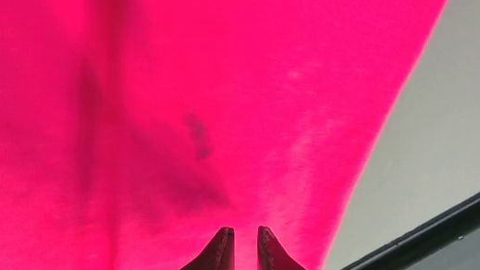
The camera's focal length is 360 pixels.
fingertips to the pink cloth seen at (133, 110) (m):
0.066
